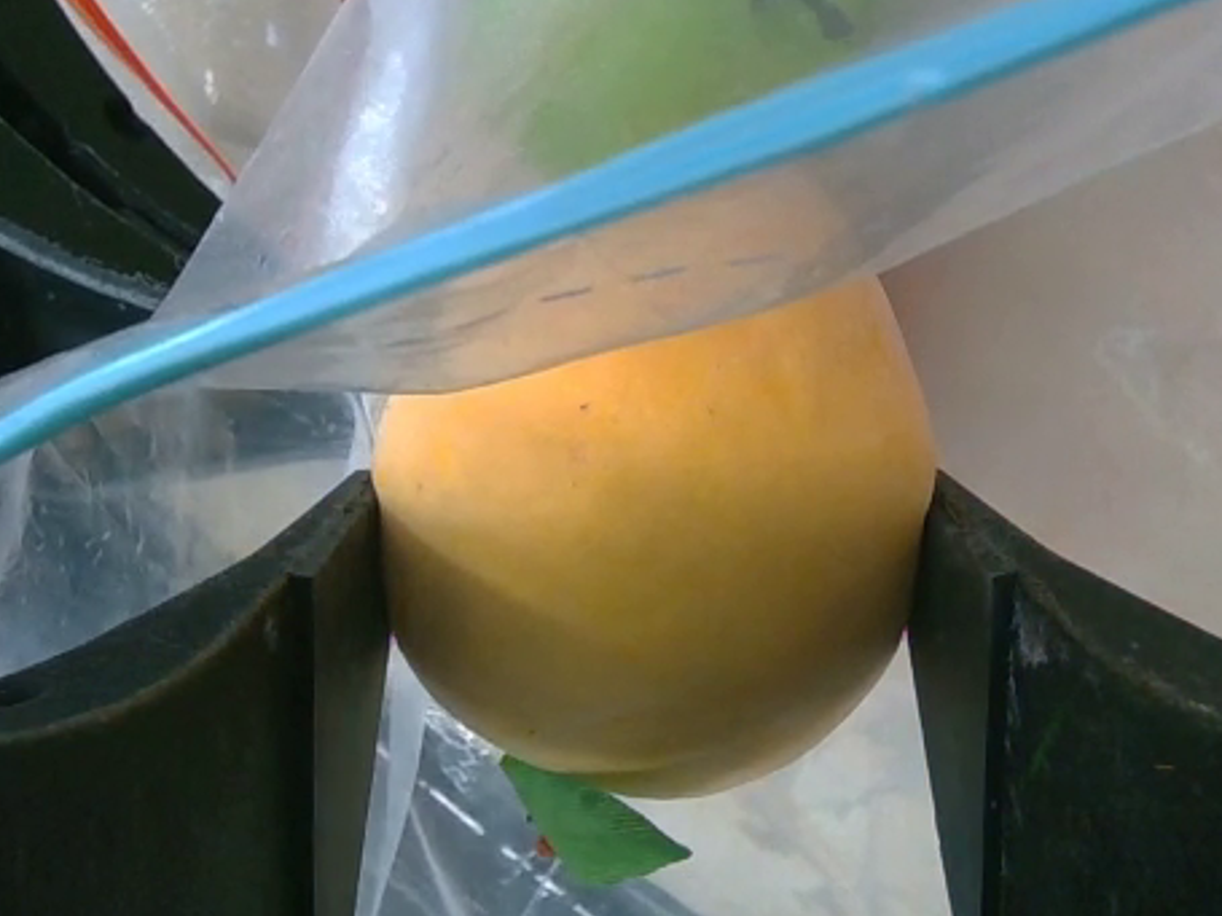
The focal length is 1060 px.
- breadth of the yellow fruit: 0.067 meters
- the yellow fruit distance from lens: 0.114 meters
